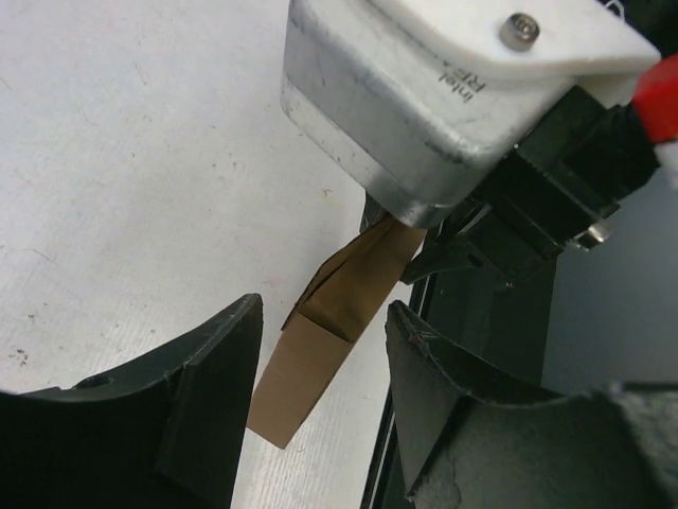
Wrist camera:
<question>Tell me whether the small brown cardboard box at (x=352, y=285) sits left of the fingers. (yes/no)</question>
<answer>no</answer>
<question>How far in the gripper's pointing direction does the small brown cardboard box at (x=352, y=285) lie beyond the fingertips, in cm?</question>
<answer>About 2.4 centimeters.</answer>
